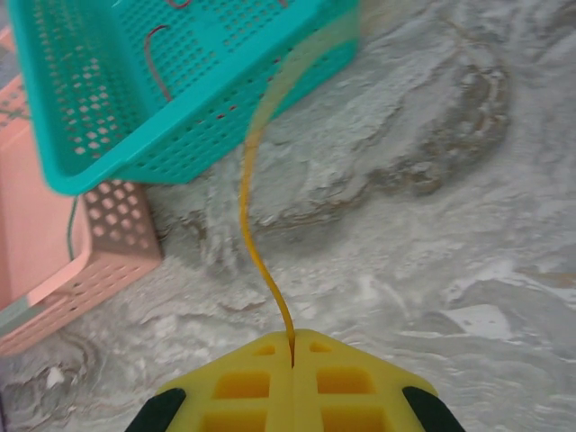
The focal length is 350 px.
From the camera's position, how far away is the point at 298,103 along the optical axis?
0.968ft

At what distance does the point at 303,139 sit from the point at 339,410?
0.246 metres

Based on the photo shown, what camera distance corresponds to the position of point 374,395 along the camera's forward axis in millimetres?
61

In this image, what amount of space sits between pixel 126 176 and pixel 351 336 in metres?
0.190

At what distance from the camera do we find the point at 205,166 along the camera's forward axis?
0.995 ft

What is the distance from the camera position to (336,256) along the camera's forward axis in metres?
0.252

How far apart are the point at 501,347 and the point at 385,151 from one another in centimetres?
14.5

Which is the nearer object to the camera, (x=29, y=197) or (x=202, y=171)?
(x=202, y=171)

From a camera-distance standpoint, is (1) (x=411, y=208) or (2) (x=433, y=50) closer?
(1) (x=411, y=208)

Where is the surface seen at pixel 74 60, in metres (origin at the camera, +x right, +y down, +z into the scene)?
(-0.196, -0.142, 0.316)

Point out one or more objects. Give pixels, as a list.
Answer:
- yellow cable (244, 216)
- red cable (148, 54)

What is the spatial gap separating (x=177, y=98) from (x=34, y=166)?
315 mm

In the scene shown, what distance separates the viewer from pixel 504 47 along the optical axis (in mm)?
243

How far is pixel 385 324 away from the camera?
0.750ft

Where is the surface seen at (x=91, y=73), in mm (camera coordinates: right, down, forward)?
(-185, -134, 325)

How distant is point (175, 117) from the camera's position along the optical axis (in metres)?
0.200

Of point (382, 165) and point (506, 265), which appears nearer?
point (506, 265)

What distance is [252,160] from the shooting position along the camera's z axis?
29.4cm
